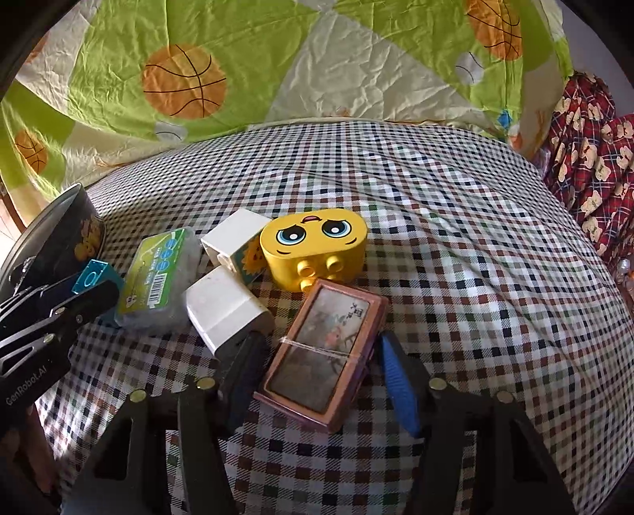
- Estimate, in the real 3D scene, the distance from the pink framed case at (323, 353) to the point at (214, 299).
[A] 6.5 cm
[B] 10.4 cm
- A
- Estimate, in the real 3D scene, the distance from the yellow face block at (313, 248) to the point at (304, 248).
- 0.5 cm
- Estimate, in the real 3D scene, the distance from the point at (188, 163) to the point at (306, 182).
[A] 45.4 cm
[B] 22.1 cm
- B
